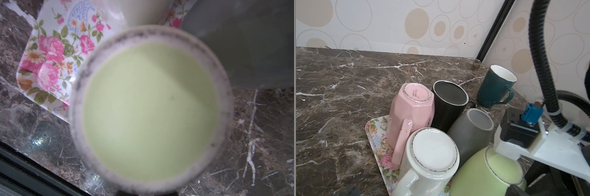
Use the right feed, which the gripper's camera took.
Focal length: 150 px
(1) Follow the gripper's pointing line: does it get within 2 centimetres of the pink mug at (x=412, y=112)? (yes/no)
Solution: no
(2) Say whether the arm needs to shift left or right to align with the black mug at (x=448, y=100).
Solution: right
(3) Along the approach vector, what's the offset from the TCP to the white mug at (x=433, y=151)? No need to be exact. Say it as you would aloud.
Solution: ten centimetres
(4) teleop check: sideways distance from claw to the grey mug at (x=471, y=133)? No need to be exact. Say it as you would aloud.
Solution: seven centimetres right
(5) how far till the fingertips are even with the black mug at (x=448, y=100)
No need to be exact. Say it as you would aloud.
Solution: twenty centimetres
